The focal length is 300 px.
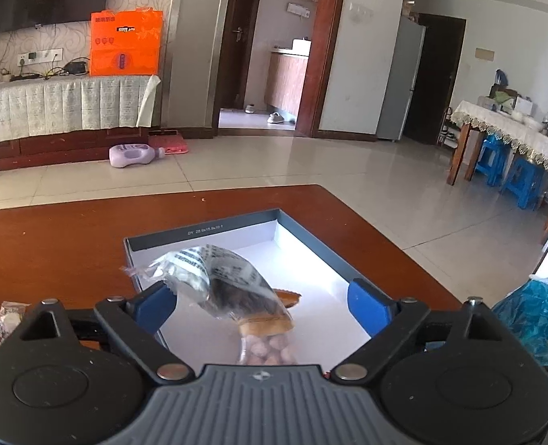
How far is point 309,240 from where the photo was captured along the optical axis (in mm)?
297

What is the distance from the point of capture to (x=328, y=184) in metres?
1.746

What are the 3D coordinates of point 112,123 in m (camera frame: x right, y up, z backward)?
(-0.904, 0.550, -1.442)

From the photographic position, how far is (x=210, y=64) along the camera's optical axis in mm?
1857

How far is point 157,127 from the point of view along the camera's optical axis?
1.952 metres

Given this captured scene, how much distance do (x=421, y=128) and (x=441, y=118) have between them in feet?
1.139

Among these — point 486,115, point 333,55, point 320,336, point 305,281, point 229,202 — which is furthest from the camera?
point 333,55

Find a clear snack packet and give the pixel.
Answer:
[220, 278]

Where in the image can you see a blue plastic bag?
[538, 314]

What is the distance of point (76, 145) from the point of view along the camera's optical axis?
140.7 cm

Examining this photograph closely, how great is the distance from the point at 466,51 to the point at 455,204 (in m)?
2.792

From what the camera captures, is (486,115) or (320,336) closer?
(320,336)

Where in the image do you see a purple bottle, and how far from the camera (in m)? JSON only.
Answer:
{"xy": [135, 155], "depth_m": 1.487}

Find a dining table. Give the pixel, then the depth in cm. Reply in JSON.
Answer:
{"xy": [513, 133], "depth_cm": 164.5}

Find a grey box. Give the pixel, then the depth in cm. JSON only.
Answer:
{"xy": [199, 232], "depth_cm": 28.1}

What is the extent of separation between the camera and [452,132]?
3.431 meters

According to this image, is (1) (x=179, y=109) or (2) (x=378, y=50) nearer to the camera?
(1) (x=179, y=109)

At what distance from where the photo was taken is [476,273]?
1.154 metres

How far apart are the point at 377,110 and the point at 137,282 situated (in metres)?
3.106

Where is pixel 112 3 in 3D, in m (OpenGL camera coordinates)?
(-1.029, 1.409, -1.322)

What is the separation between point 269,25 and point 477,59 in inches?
109.99

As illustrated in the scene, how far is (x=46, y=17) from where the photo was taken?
3.570ft
